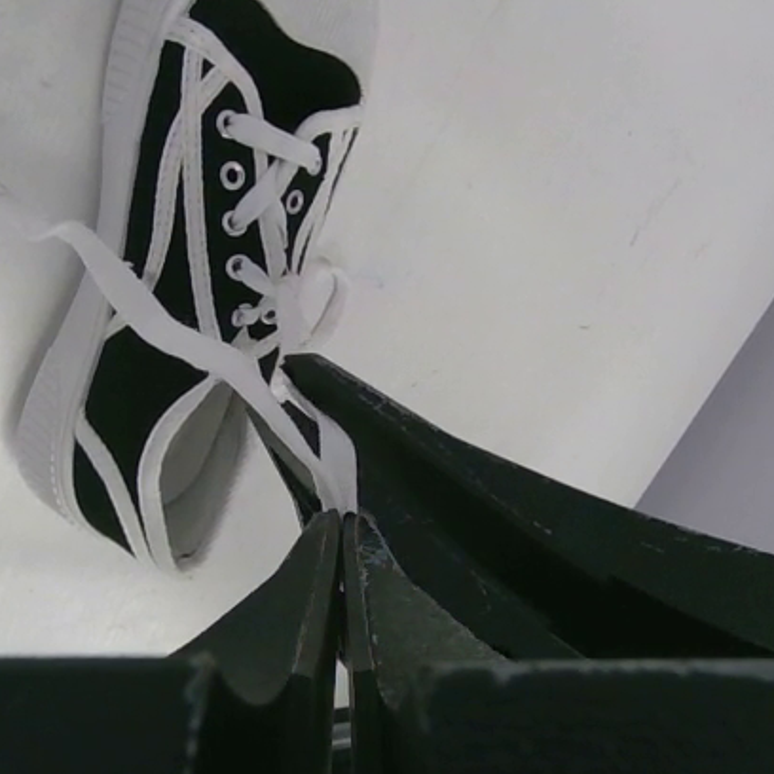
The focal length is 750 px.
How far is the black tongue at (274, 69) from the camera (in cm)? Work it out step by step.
True span ≈ 5.9 cm
Edges: (192, 10), (330, 109)
Apparent span = √((330 − 192)² + (109 − 10)²) = 170 px
Depth = focal length × true span ÷ apparent span = 750 × 5.9 ÷ 170 = 26.0 cm
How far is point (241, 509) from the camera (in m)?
0.405
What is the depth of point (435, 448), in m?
0.164
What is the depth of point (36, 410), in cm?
28.1
